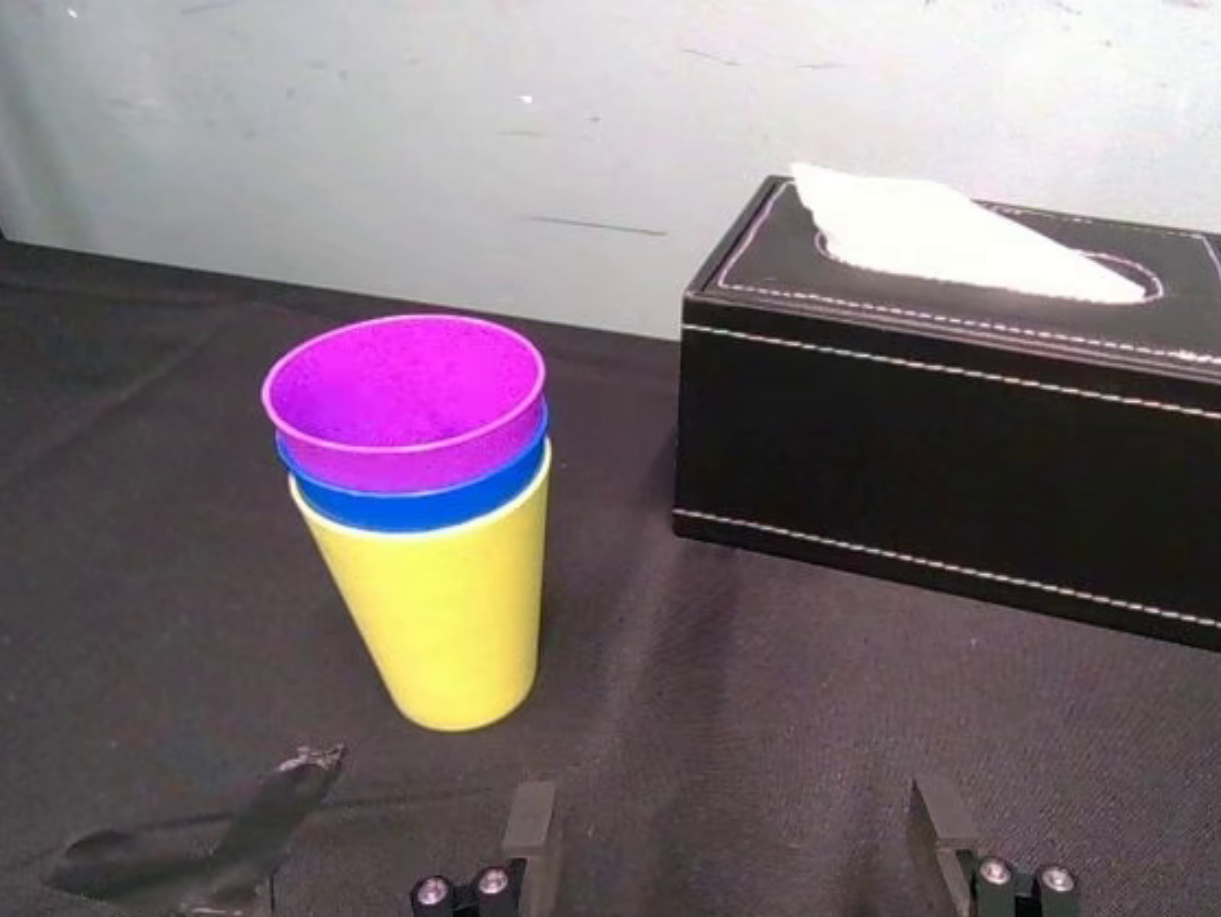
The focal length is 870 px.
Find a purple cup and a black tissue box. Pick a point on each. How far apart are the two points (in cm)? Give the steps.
Purple cup: pixel (412, 403), depth ≈ 23.1 cm
Black tissue box: pixel (1149, 469), depth ≈ 25.1 cm
Difference in the image plane ≈ 21.0 cm
Depth difference = 25.1 - 23.1 = 2.0 cm
Total distance = √(difference in the image plane² + depth difference²) = √(21.0² + 2.0²) = 21.1 cm
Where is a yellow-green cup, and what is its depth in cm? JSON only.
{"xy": [445, 600], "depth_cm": 21.0}
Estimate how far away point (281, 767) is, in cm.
23.9
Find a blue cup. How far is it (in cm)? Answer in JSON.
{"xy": [381, 513], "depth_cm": 18.8}
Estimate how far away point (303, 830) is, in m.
0.224
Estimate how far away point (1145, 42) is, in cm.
51.4
